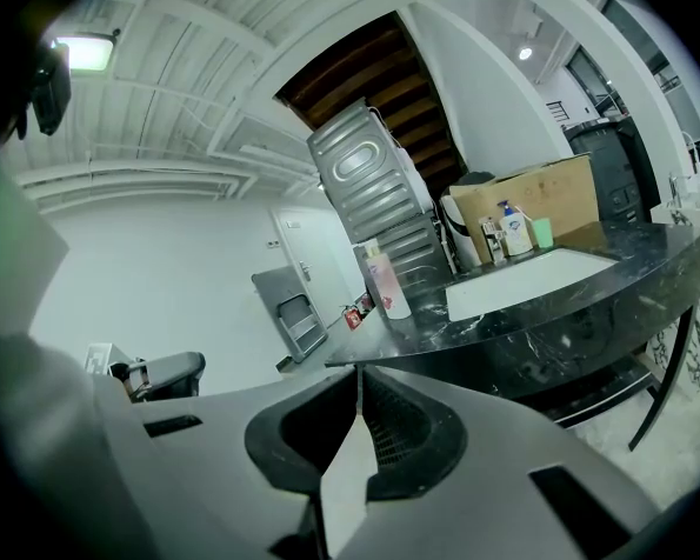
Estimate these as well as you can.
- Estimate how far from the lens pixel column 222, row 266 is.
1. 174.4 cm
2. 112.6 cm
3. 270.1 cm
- 1. 174.4 cm
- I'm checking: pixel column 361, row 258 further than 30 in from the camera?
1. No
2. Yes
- 2. Yes
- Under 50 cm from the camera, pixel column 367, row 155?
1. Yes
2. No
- 2. No
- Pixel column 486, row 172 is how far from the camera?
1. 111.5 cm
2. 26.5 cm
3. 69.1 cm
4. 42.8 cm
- 1. 111.5 cm
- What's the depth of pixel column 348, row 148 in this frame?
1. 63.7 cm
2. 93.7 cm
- 2. 93.7 cm
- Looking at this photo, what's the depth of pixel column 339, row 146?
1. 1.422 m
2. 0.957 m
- 2. 0.957 m
